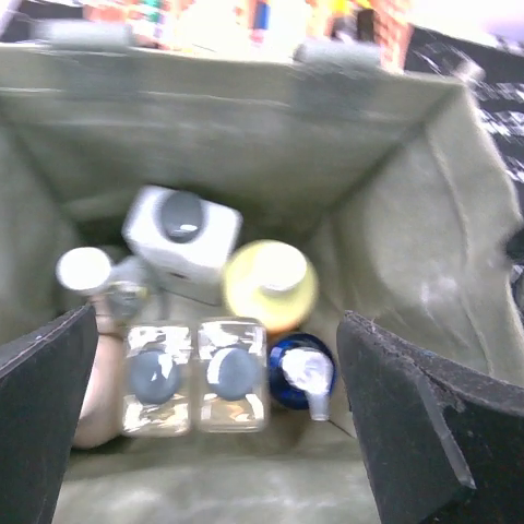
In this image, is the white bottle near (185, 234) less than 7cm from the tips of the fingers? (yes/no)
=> No.
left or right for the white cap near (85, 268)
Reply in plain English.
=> Hmm, left.
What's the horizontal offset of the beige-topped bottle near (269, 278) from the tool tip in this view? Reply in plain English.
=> It's 3.5cm right.
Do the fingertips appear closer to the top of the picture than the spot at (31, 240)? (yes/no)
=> No.
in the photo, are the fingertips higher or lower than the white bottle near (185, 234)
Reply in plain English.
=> In the photo, the fingertips appear lower than the white bottle near (185, 234).
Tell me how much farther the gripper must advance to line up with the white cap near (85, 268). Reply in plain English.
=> Around 10.5cm forward.
